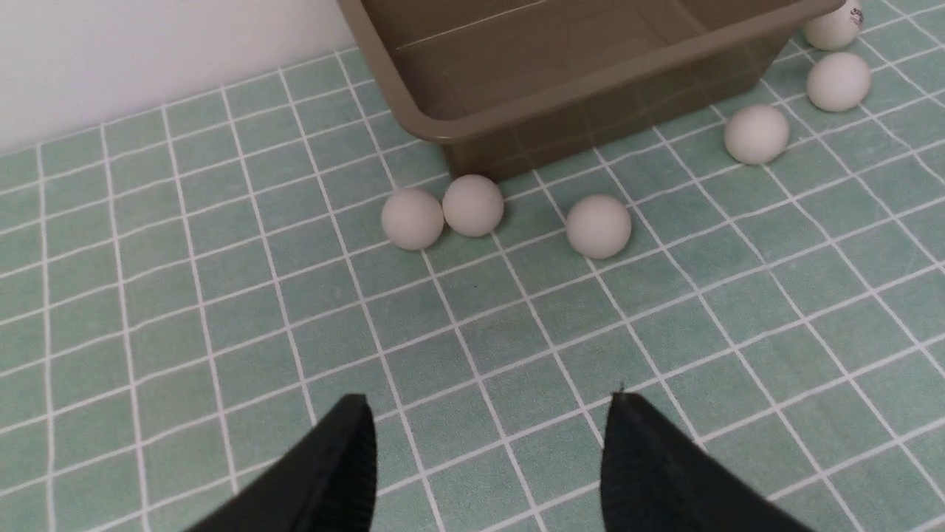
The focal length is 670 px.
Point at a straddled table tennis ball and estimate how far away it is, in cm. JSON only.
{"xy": [756, 128], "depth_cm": 43.6}
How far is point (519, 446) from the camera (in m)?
0.363
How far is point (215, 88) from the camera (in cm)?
54.1
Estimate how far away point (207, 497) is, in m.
0.358
